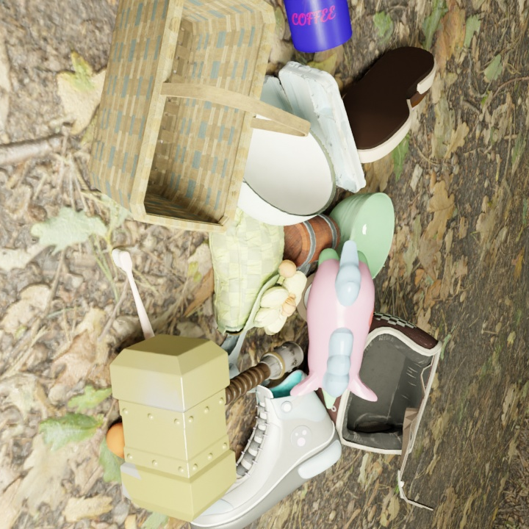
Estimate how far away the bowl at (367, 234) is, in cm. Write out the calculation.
Endpoints: (372, 192), (372, 278)
Physical span ≈ 13.8 cm
Span in pixels = 278 - 192 = 86 px
Focal length ≈ 670 px
Distance = focal length · physical span / span in pixels = 670 · 13.8 / 86 = 107.5 cm
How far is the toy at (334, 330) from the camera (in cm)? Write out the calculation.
Endpoints: (347, 240), (334, 397)
Physical span ≈ 21.7 cm
Span in pixels = √((347 - 334)² + (397 - 240)²) = 158 px
Distance = focal length · physical span / span in pixels = 670 · 21.7 / 158 = 92.0 cm
